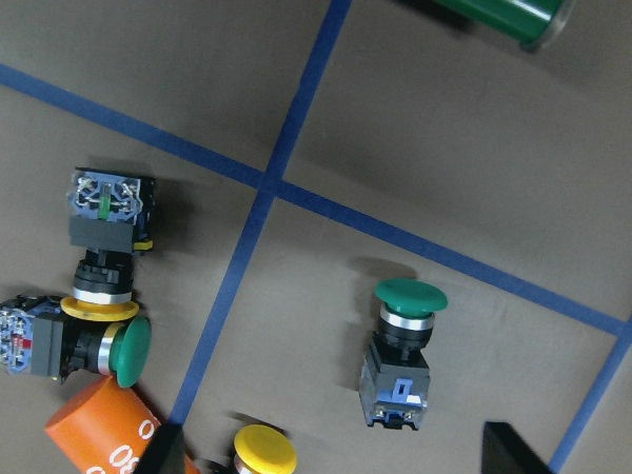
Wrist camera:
**Question:** In this image, is the lone green button @ (x=401, y=349) less than 20 cm from the tips of the fingers? Answer yes or no.
**Answer:** Yes

